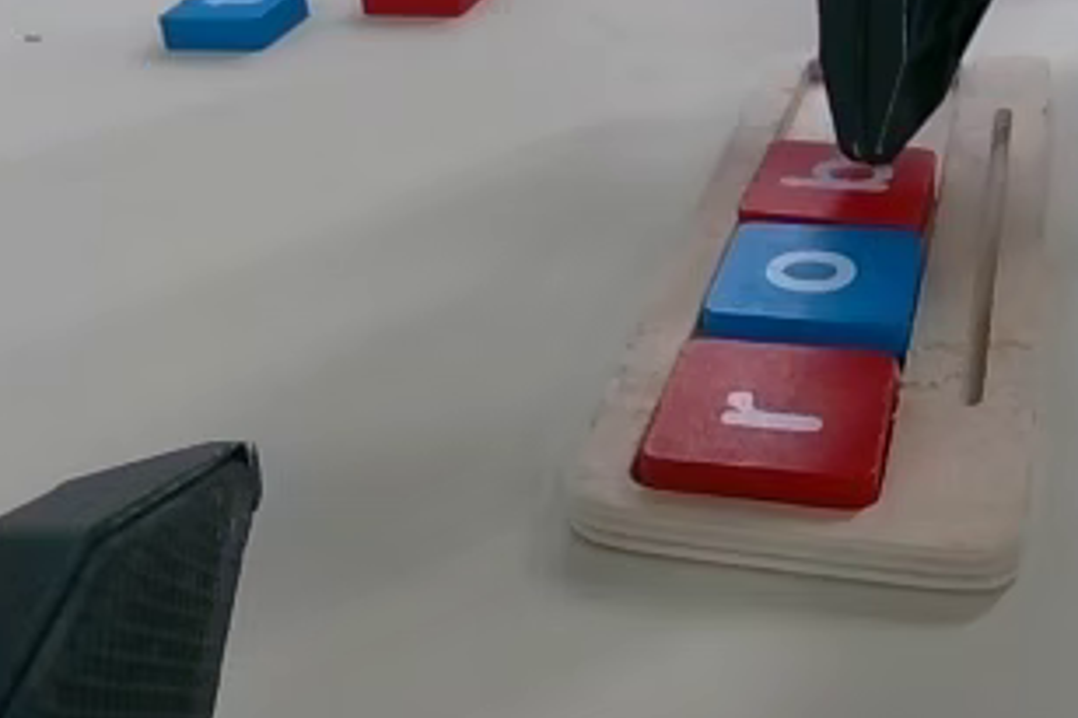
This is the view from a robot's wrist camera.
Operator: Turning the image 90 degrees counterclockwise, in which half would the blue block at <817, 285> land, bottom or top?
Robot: Top
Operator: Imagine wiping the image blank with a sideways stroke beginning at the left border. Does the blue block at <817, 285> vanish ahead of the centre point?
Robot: No
